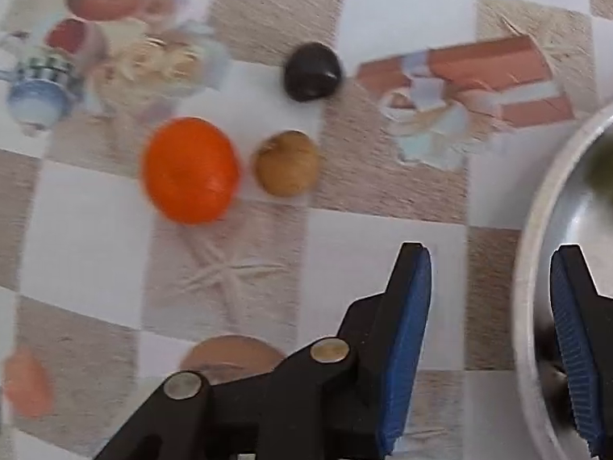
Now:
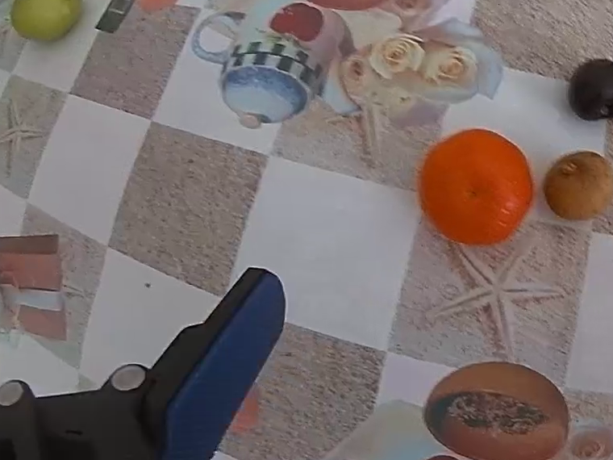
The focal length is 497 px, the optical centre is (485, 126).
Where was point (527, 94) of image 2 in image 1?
[251, 83]
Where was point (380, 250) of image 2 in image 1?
[127, 237]
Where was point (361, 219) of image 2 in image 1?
[111, 210]
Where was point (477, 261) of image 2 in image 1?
[206, 241]
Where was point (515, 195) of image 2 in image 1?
[217, 176]
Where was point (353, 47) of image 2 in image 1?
[108, 54]
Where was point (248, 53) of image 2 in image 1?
[28, 69]
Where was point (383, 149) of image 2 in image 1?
[128, 145]
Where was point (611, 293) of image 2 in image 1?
[332, 266]
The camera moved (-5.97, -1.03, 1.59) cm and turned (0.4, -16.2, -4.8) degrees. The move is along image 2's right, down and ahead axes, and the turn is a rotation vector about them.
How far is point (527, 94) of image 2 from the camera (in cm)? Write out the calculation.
Match in image 1: (251, 83)
Lens distortion: too large to triangulate
Depth by eye: about 20.6 cm
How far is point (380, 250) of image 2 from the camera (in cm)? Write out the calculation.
Match in image 1: (127, 237)
Lens distortion: too large to triangulate
Depth by eye: about 17.9 cm
